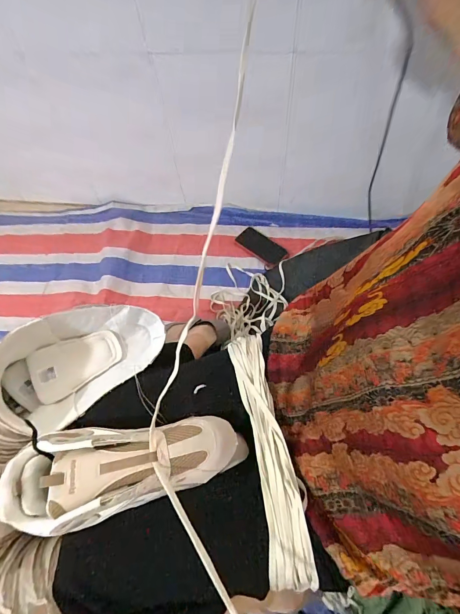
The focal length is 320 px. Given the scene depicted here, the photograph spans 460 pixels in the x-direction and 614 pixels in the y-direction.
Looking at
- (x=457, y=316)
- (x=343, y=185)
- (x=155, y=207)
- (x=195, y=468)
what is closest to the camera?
(x=457, y=316)

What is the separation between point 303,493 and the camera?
0.372 m

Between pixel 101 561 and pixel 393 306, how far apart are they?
42.8 centimetres

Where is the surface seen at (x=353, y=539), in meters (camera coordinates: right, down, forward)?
(0.127, 0.238, 0.324)

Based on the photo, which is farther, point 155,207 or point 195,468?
point 155,207

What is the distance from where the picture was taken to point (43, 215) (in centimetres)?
104.1

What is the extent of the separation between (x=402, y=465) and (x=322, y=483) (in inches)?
5.81

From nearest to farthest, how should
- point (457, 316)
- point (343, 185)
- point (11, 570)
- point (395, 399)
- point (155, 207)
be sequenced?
1. point (457, 316)
2. point (395, 399)
3. point (11, 570)
4. point (343, 185)
5. point (155, 207)

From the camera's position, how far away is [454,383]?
0.192m

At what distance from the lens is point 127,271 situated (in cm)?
91.9

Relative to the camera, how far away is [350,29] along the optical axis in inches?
20.86

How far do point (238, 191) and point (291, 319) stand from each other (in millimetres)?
542

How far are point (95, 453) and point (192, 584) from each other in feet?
0.654

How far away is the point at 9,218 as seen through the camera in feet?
3.444

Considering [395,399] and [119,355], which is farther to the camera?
[119,355]

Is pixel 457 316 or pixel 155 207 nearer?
pixel 457 316

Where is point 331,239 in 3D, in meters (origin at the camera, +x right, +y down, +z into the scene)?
(0.293, -0.195, 0.914)

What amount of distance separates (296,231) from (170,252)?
38.2cm

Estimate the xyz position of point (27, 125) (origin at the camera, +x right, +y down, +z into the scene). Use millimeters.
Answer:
(-556, -498, 871)

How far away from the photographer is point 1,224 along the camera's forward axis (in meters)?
1.044

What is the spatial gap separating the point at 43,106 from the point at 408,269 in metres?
0.962

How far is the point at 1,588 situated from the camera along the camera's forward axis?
16.87 inches

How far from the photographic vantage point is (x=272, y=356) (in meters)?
0.433
